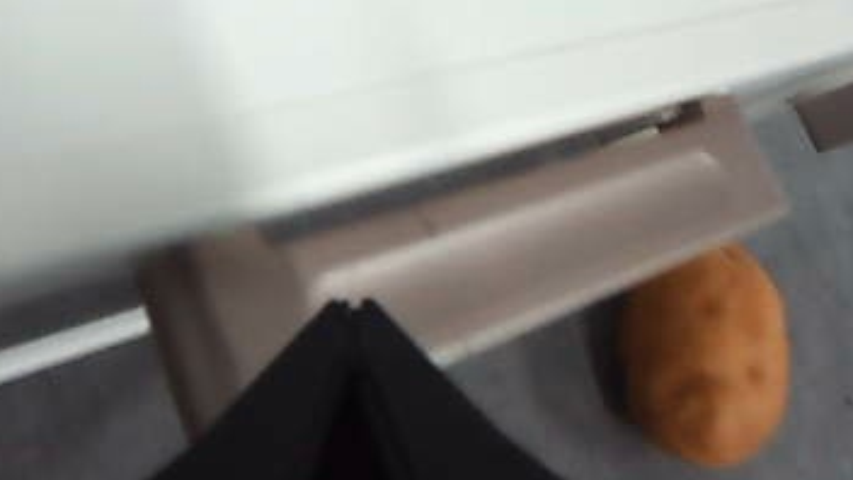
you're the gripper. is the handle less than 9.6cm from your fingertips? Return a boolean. true
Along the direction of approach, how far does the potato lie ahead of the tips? about 24.2cm
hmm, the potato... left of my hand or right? right
